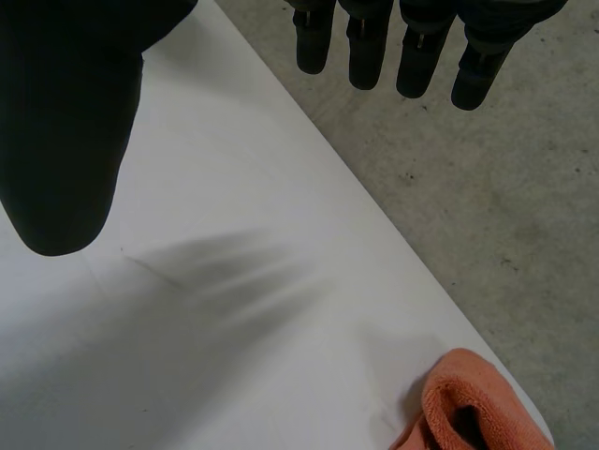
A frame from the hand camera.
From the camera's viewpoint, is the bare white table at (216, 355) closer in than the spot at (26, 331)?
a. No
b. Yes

a

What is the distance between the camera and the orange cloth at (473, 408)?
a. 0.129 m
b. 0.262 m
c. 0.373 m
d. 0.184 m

b

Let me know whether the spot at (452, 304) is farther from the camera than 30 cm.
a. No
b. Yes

b

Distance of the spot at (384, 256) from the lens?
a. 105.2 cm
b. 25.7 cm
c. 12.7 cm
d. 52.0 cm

d

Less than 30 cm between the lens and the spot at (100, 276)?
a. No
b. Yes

b

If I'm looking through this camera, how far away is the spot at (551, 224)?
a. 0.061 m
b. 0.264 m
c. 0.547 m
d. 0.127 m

c

